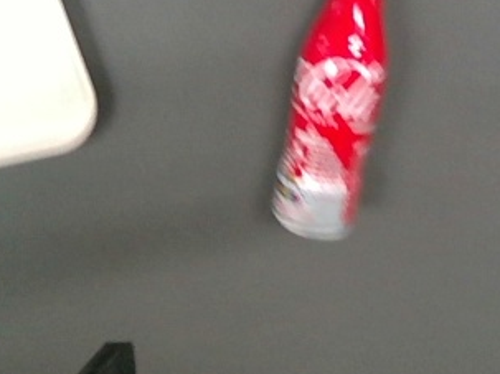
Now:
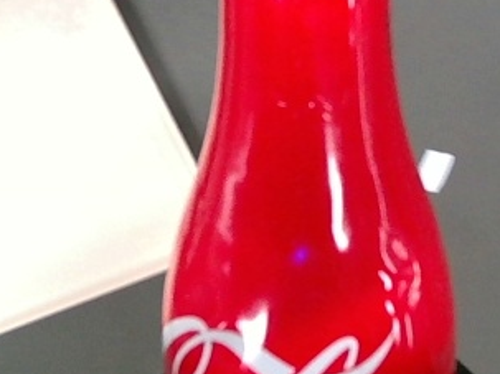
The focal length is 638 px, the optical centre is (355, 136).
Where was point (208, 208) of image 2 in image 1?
moved
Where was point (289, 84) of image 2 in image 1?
moved
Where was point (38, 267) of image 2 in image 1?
out of view
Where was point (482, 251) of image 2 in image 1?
[377, 190]
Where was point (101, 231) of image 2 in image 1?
out of view
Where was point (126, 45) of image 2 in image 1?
out of view
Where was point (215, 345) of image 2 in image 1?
moved
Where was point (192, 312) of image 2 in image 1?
moved
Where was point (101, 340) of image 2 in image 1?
out of view
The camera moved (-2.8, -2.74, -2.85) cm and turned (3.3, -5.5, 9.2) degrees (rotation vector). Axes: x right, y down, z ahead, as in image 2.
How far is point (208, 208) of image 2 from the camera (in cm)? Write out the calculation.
Match in image 1: it moved, so can't triangulate
Estimated depth: about 9.3 cm
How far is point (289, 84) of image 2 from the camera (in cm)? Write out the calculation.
Match in image 1: it moved, so can't triangulate
Estimated depth: about 9.1 cm
